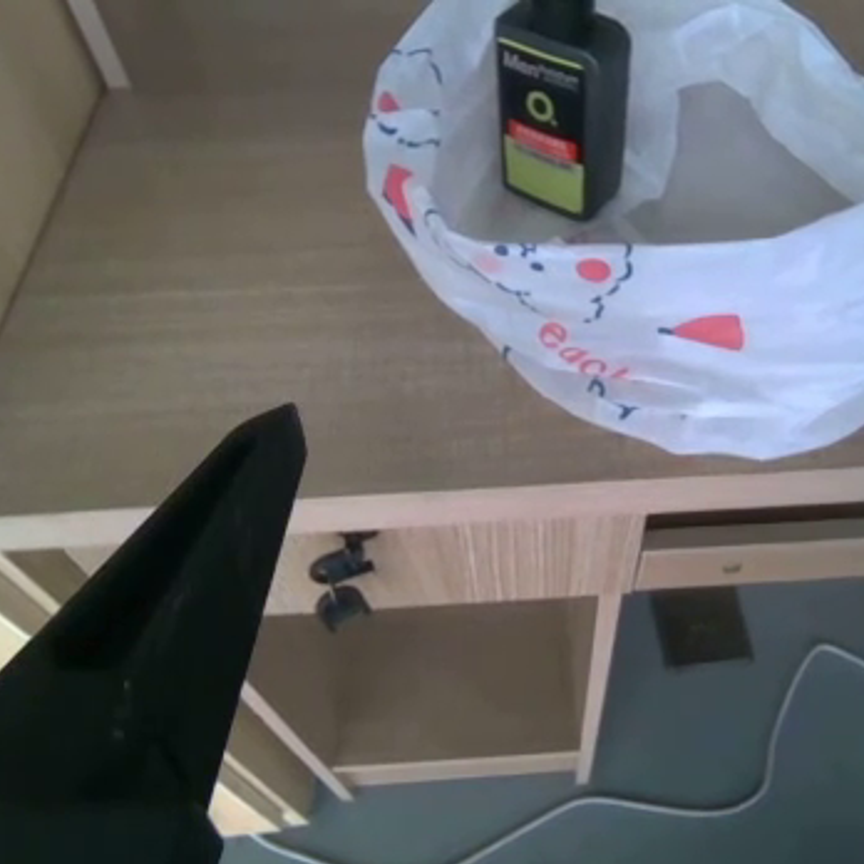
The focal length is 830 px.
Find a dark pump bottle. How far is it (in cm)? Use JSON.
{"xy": [559, 40], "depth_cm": 38.0}
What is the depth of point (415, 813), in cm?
96.3
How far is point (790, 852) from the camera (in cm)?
95.5
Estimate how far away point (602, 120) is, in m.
0.407
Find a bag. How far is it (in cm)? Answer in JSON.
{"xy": [721, 319], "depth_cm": 28.8}
